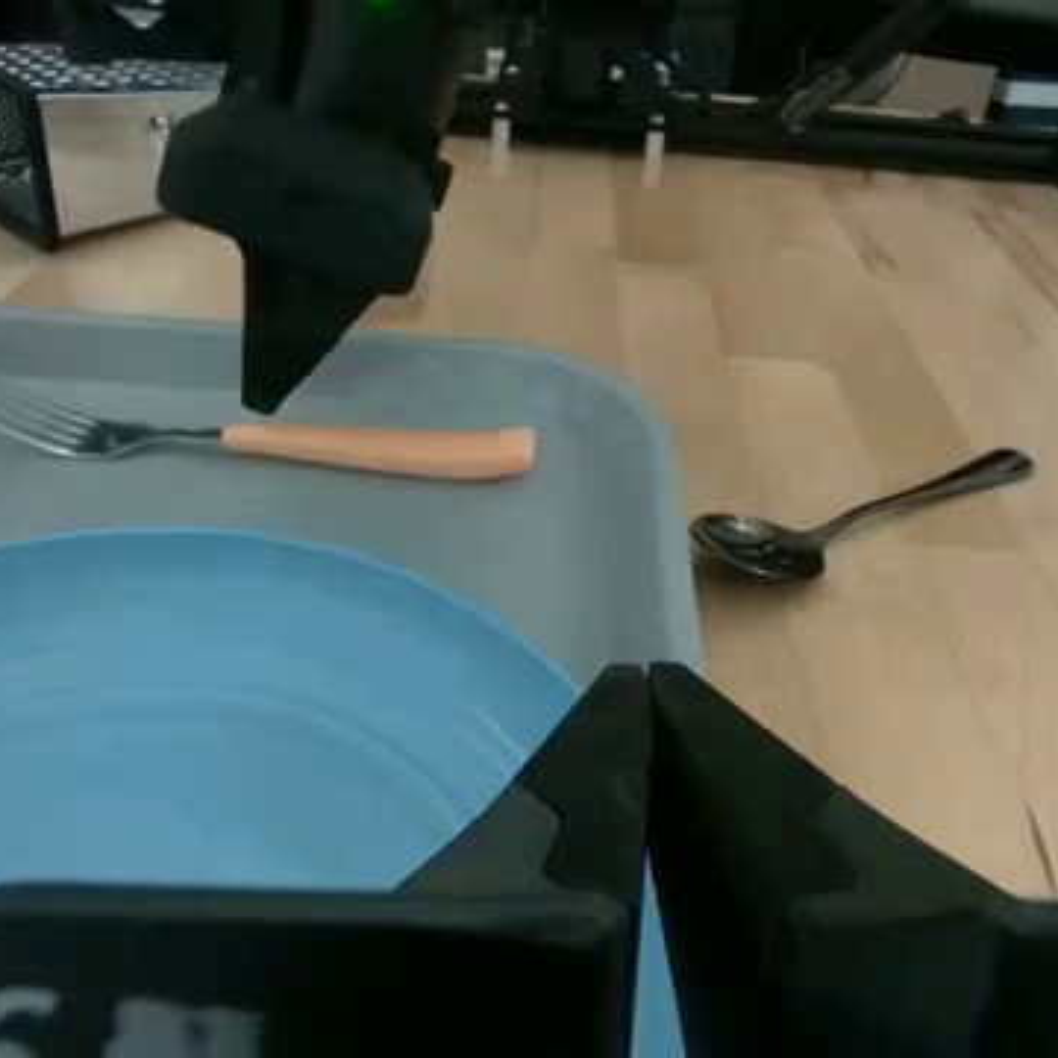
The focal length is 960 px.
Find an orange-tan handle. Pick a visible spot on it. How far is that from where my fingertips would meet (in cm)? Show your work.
Where the fingertips would meet: pixel (643, 703), depth ≈ 11.0 cm
Orange-tan handle: pixel (418, 454), depth ≈ 33.8 cm
Ahead = object depth - fingertip depth = 33.8 - 11.0 = 22.8 cm
Right of the fingertips ≈ -5.8 cm
Down from the fingertips ≈ -4.9 cm
Straight-line distance = sqrt(ahead^2 + right^2 + down^2) = sqrt(22.8^2 + (-5.8)^2 + (-4.9)^2) = 24.0 cm
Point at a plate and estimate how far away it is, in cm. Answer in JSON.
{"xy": [177, 706], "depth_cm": 24.6}
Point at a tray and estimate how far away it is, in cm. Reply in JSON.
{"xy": [551, 545], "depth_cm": 31.6}
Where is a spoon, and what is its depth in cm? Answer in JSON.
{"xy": [745, 542], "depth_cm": 30.7}
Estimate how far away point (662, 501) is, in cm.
31.8
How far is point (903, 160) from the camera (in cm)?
69.1
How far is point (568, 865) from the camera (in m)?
0.061
